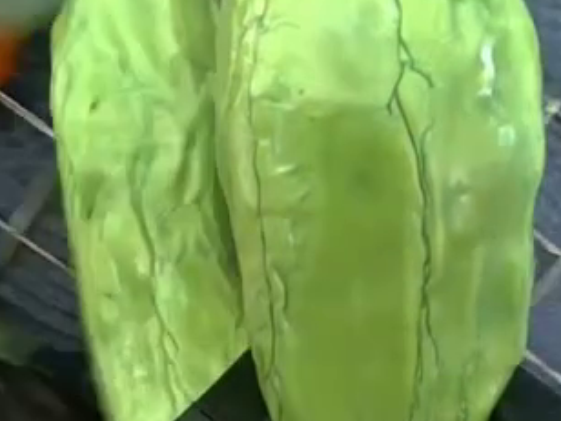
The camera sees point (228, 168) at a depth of 7.2 cm.
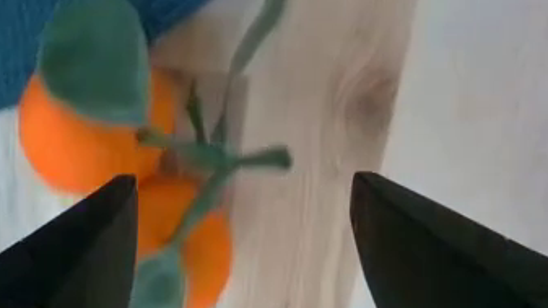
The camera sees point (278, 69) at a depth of 16.0 cm.
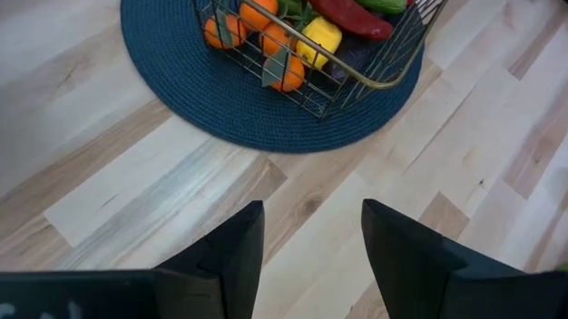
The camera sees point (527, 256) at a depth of 32.4 cm.
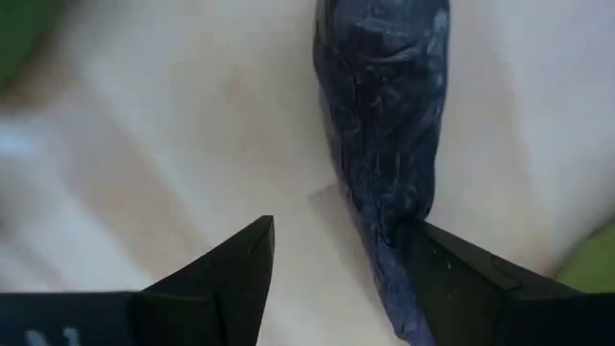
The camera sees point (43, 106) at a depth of 11.3 cm.
